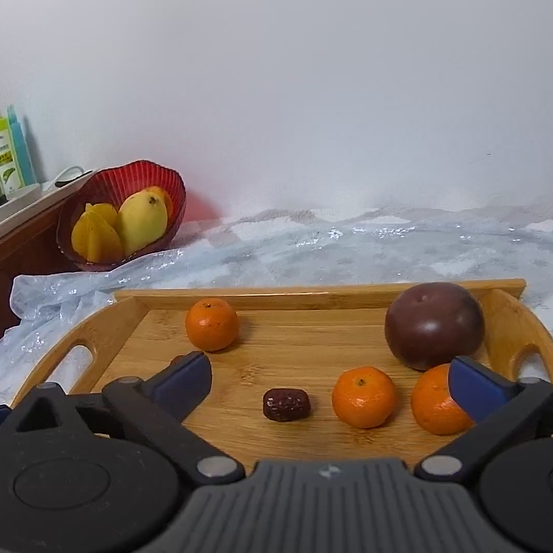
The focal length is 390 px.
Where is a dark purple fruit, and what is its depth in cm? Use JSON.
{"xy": [434, 324], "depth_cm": 22.5}
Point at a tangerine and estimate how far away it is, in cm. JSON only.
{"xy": [362, 391], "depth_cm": 20.3}
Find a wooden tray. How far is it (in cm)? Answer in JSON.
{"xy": [299, 338], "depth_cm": 28.9}
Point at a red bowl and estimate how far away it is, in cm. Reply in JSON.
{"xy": [113, 184], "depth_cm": 57.7}
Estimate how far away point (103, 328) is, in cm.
29.8
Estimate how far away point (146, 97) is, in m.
0.574
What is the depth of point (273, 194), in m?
0.639
